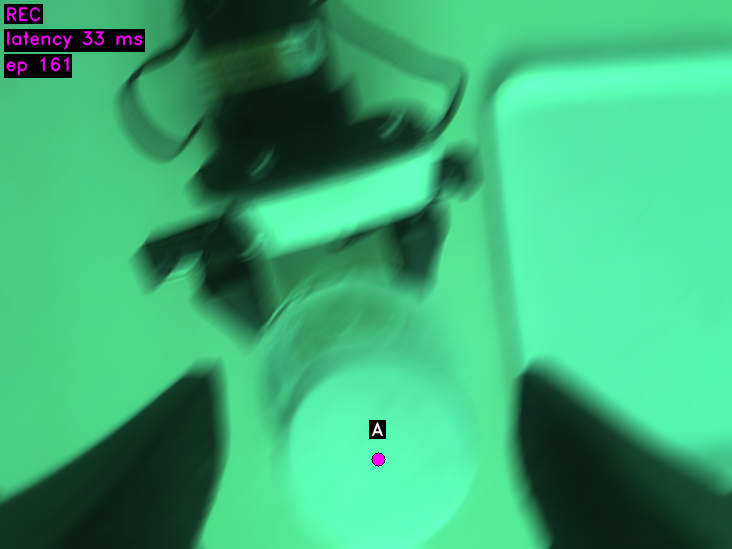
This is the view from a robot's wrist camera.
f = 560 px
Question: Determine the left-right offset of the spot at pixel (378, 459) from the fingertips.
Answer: 1 millimetre to the right.

